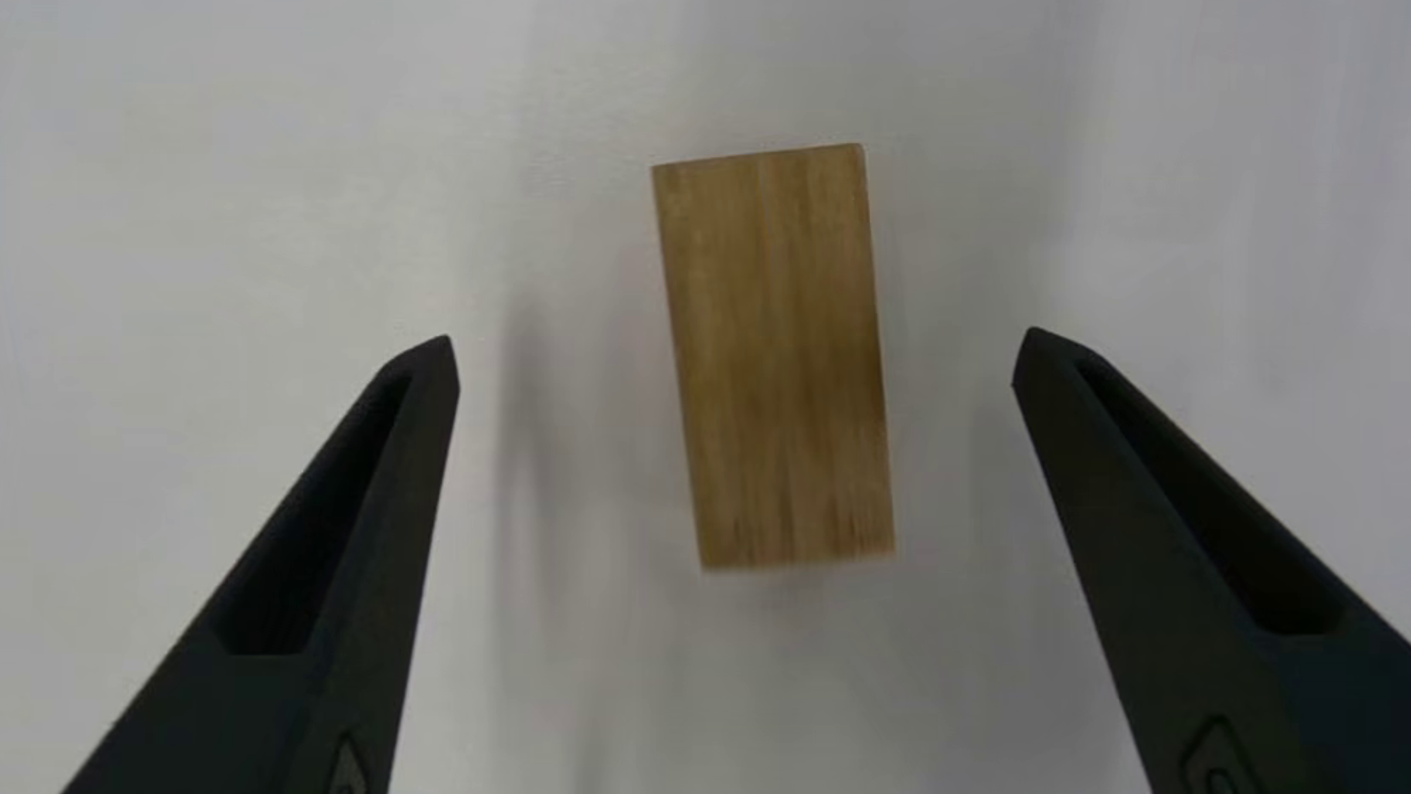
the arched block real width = 2.7 cm
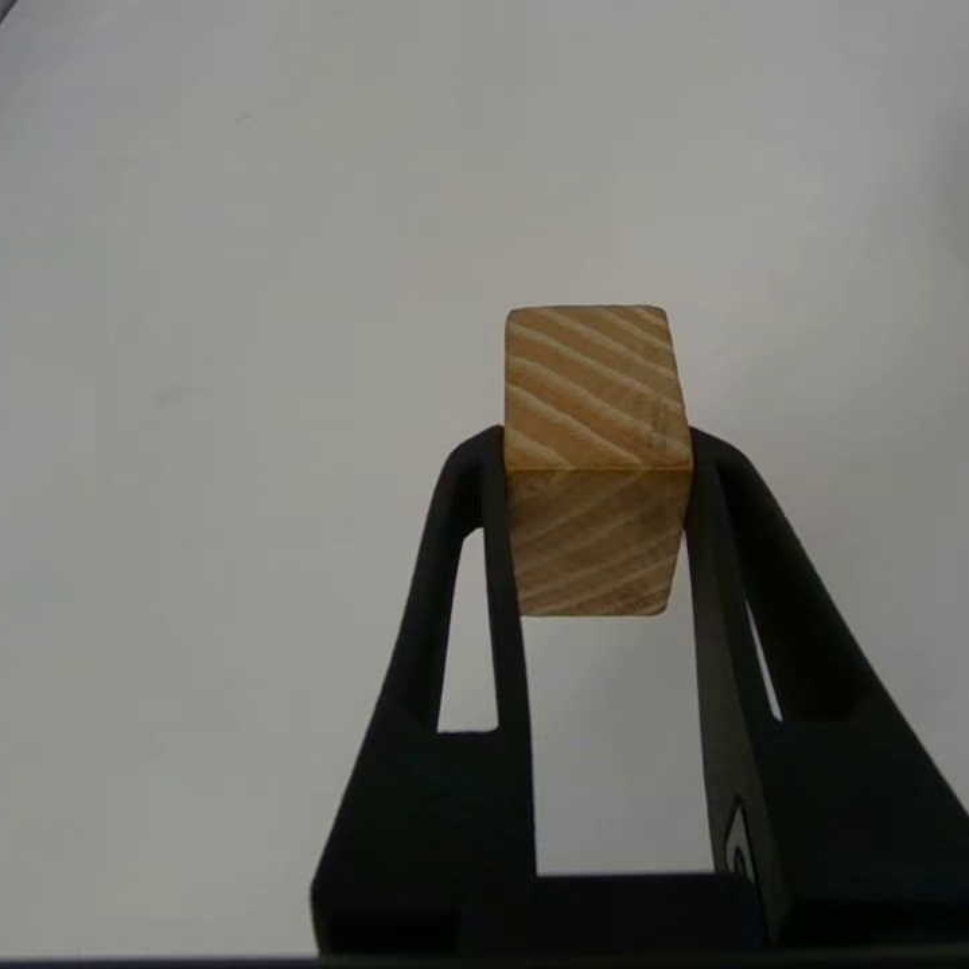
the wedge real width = 2.5 cm
